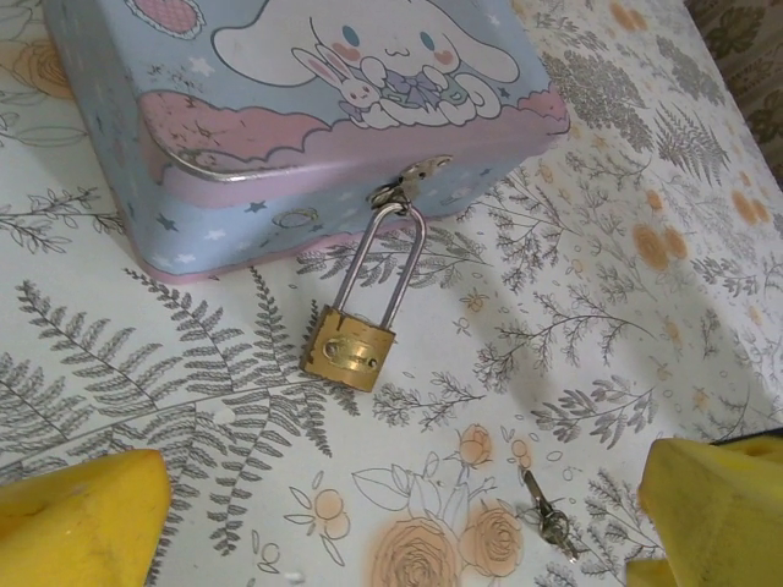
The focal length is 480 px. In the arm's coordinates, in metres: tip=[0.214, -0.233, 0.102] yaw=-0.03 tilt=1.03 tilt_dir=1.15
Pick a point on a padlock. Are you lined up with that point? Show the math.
Padlock: pixel (349, 351)
Spot straight below the gripper: (268, 495)
Error right in the picture ~ 0.020 m
Error up in the picture ~ 0.050 m
Picture right, in the arm's axes = (cos(yaw), sin(yaw)) = (cos(-0.03), sin(-0.03)) = (1.000, -0.030)
Picture up, in the arm's axes = (-sin(yaw), cos(yaw)) = (0.030, 1.000)
Move = error right * picture right + error up * picture up = 0.020 * (1.000, -0.030) + 0.050 * (0.030, 1.000) = (0.022, 0.049) m
Goal = tip + move = (0.214, -0.233) + (0.022, 0.049) = (0.236, -0.184) m
Distance to move = sqrt(0.022**2 + 0.049**2) = 0.054 m
Lined up (within 0.02 m)? 0.054 >= 0.02, so no
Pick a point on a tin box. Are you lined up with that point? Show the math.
Tin box: pixel (184, 147)
Spot straight below the gripper: (268, 495)
Error right in the picture ~ -0.051 m
Error up in the picture ~ 0.069 m
Picture right, in the arm's axes = (cos(yaw), sin(yaw)) = (cos(-0.03), sin(-0.03)) = (1.000, -0.030)
Picture up, in the arm's axes = (-sin(yaw), cos(yaw)) = (0.030, 1.000)
Move = error right * picture right + error up * picture up = -0.051 * (1.000, -0.030) + 0.069 * (0.030, 1.000) = (-0.049, 0.071) m
Goal = tip + move = (0.214, -0.233) + (-0.049, 0.071) = (0.165, -0.162) m
Distance to move = sqrt((-0.049)**2 + 0.071**2) = 0.086 m
Lined up (within 0.02 m)? 0.086 >= 0.02, so no
